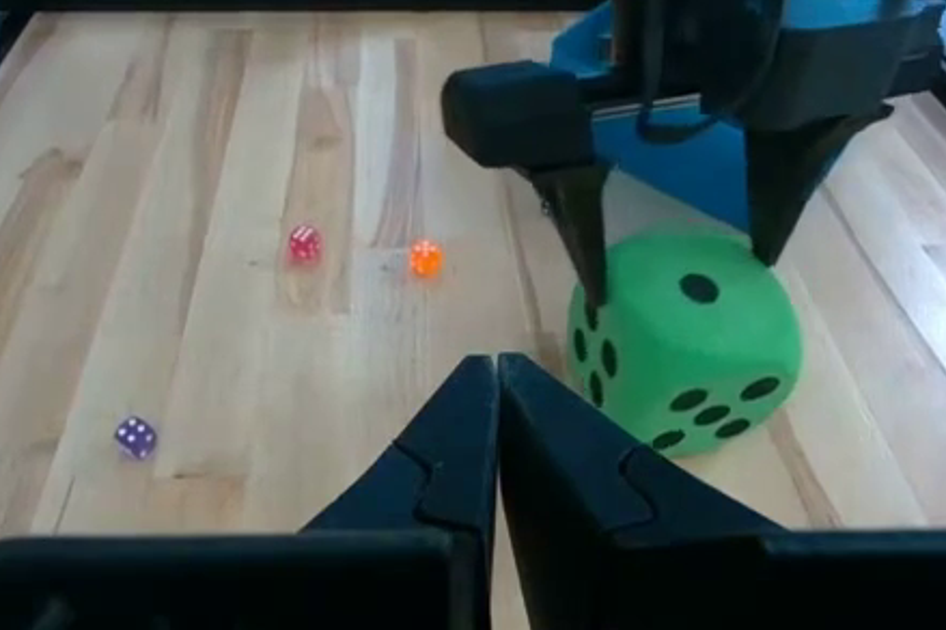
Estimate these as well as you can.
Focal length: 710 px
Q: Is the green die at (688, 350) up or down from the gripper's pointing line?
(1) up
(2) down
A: (2) down
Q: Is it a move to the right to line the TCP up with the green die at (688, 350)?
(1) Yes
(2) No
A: (1) Yes
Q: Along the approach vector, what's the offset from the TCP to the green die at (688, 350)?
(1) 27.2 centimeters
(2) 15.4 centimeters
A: (2) 15.4 centimeters
